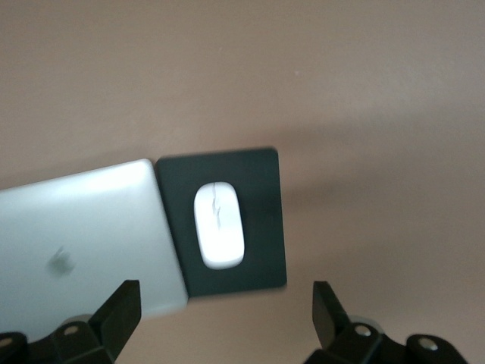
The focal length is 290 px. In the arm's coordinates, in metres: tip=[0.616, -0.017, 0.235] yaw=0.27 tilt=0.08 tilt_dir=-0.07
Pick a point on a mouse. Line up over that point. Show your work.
Mouse: at (216, 202)
Going straight down, the gripper lands at: (224, 212)
Error right in the picture: about -0.011 m
Error up in the picture: about 0.012 m
Picture right, in the arm's axes = (cos(yaw), sin(yaw)) = (cos(0.27), sin(0.27)) = (0.964, 0.267)
Picture up, in the arm's axes = (-sin(yaw), cos(yaw)) = (-0.267, 0.964)
Move = error right * picture right + error up * picture up = -0.011 * (0.964, 0.267) + 0.012 * (-0.267, 0.964) = (-0.014, 0.009) m
New position = tip + move = (0.616, -0.017) + (-0.014, 0.009) = (0.602, -0.008) m
Distance to move = sqrt((-0.014)^2 + 0.009^2) = 0.017 m
Lined up to begin with (within 0.02 m)? 0.017 < 0.02, so yes
